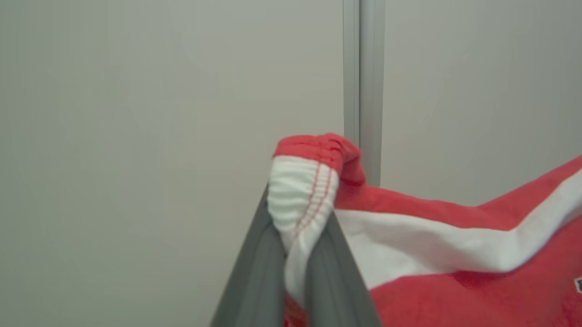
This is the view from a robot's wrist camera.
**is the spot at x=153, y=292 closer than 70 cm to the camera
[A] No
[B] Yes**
[B]

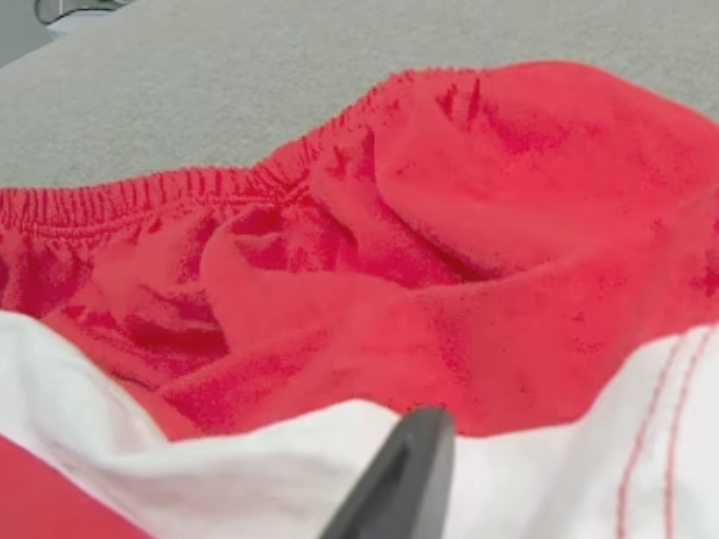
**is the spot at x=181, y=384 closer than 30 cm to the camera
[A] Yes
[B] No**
[A]

